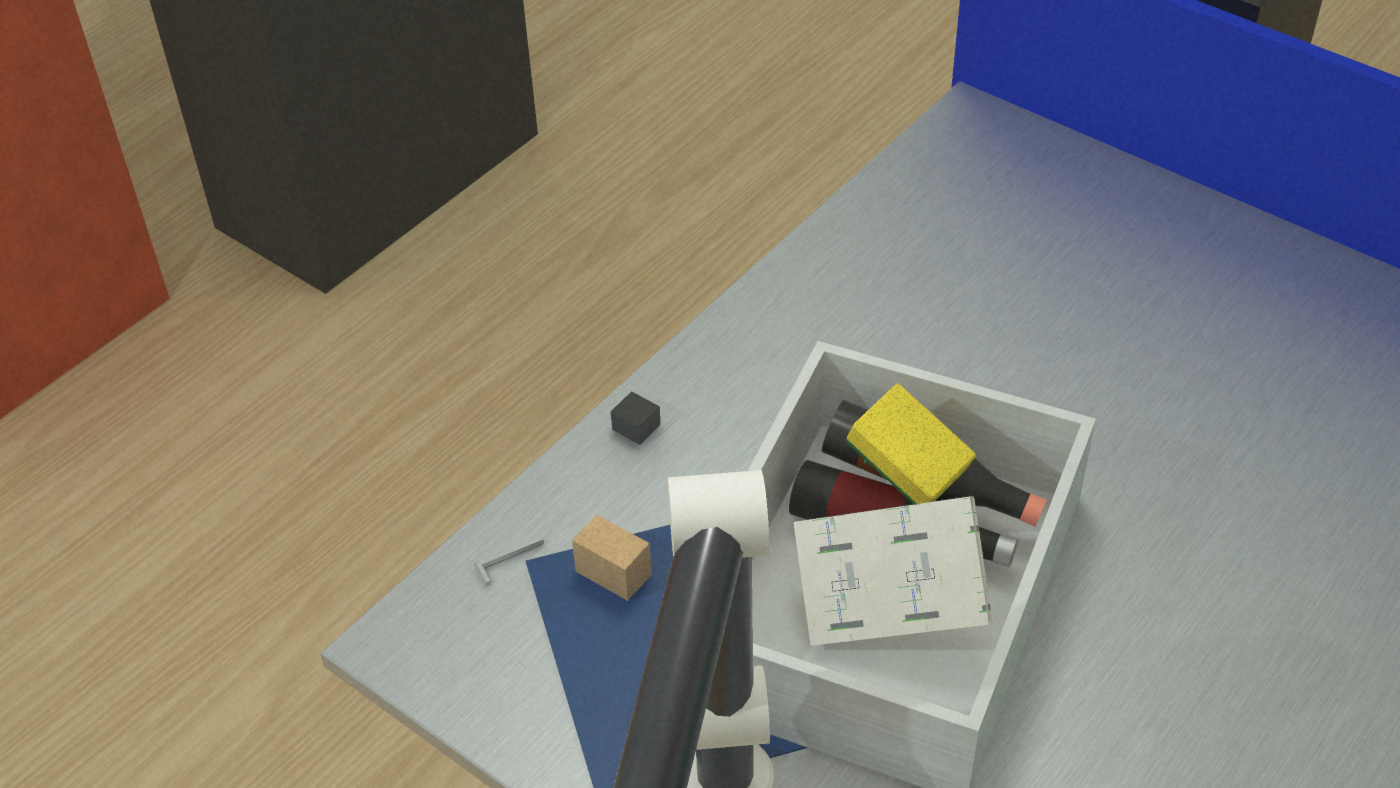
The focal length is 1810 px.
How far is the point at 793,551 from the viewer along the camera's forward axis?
186.7cm

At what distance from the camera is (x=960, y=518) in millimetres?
1722

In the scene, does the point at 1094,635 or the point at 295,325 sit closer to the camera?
the point at 1094,635

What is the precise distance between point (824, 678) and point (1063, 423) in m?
0.404

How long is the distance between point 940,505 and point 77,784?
4.310 feet

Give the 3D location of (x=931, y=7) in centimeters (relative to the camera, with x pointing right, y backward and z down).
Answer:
(45.8, -357.2, -76.4)

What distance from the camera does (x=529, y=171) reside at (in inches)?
127.98

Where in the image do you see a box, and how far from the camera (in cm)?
[612, 557], 180.4 cm

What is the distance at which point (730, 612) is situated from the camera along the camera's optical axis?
4.762ft

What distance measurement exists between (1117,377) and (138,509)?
1.497m

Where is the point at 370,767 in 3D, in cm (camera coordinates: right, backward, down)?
(-43.8, -240.3, 49.7)

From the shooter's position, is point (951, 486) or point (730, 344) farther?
point (730, 344)

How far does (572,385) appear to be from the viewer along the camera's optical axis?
288.0 centimetres

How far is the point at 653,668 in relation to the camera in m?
1.328

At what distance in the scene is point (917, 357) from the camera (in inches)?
81.28

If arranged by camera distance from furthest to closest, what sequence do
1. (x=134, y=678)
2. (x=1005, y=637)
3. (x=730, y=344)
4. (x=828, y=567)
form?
(x=134, y=678) → (x=730, y=344) → (x=828, y=567) → (x=1005, y=637)

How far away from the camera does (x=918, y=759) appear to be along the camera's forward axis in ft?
5.399

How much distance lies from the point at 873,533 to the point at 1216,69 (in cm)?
79.0

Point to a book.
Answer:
(893, 571)
